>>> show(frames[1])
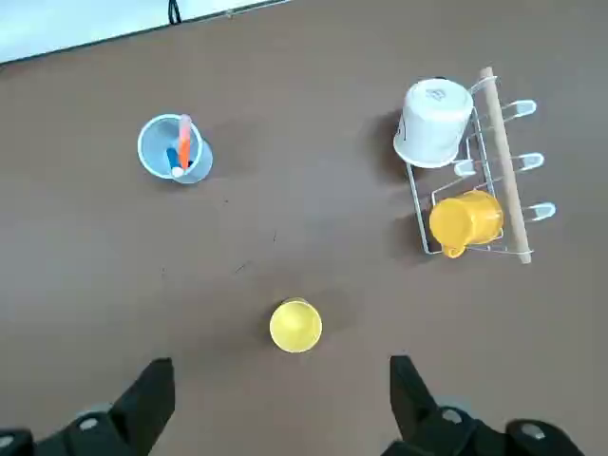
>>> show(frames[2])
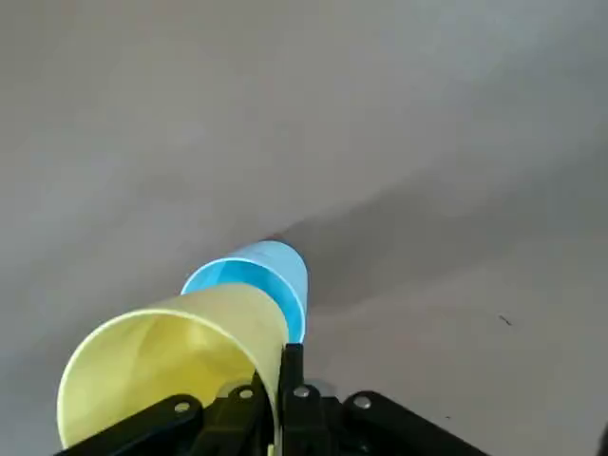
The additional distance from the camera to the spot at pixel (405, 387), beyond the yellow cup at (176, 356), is 12 cm.
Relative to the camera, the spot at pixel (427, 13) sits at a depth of 24 cm.
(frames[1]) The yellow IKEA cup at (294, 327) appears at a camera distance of 61 cm.
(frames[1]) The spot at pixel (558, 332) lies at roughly 63 cm from the camera.
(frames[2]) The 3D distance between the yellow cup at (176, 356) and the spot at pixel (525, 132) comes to 26 cm.
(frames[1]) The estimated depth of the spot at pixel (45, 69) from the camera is 60 cm.
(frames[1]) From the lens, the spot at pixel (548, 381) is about 63 cm away.
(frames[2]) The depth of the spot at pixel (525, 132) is 25 cm.
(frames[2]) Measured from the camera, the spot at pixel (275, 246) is 27 cm away.
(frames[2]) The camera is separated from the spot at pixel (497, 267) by 27 cm.
